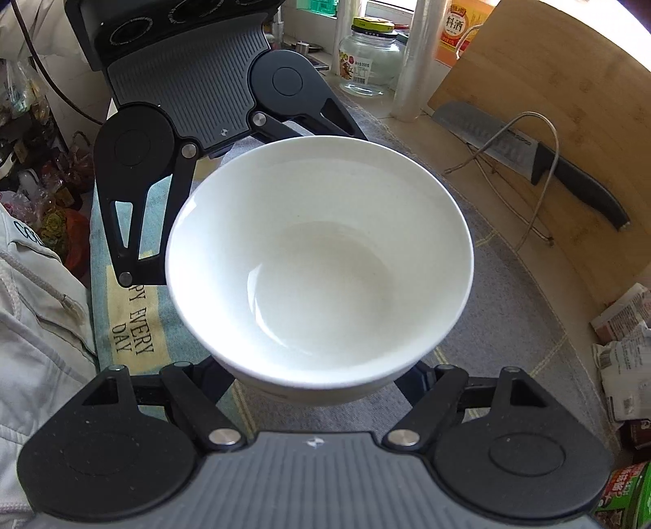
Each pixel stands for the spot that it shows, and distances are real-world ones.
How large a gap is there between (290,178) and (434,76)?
1.436 ft

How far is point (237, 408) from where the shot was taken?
199 millimetres

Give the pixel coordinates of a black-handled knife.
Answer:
[570, 179]

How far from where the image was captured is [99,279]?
245mm

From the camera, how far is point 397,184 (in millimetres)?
121

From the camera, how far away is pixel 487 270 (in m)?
0.28

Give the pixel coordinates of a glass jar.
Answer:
[370, 61]

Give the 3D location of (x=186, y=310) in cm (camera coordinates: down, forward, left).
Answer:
(1.0, 8.6, 3.9)

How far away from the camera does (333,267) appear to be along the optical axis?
13.9 cm

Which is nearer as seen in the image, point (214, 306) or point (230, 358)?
point (230, 358)

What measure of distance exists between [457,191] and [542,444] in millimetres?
361

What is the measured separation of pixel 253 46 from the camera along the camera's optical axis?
0.395 feet

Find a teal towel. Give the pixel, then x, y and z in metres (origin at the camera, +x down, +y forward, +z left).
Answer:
(134,326), at (0.041, 0.223, 0.153)

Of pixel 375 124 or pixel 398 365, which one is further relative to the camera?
pixel 375 124

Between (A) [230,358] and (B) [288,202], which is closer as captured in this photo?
(A) [230,358]

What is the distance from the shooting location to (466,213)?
0.32 m

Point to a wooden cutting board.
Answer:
(549, 102)

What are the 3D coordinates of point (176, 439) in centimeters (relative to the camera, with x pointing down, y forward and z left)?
(3.4, 5.2, 2.9)

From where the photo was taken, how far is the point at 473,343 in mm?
237

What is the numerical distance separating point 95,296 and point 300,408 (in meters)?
0.22

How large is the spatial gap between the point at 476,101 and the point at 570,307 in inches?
11.20
